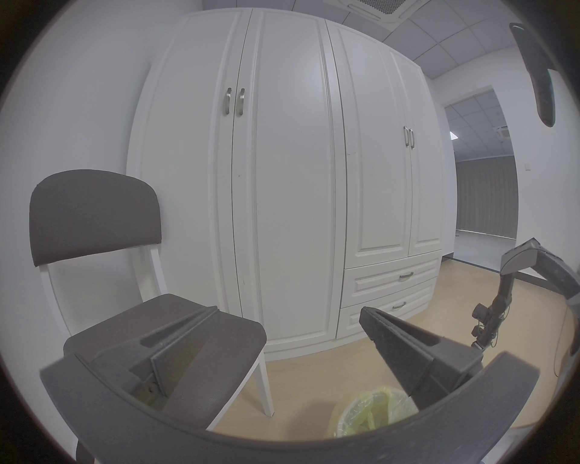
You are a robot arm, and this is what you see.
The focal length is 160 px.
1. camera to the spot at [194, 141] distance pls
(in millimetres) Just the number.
406
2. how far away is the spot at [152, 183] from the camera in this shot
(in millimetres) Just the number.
393
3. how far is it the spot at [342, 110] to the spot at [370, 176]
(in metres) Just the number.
0.29
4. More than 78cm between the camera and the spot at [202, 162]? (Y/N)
N
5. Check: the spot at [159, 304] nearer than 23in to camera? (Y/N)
Y
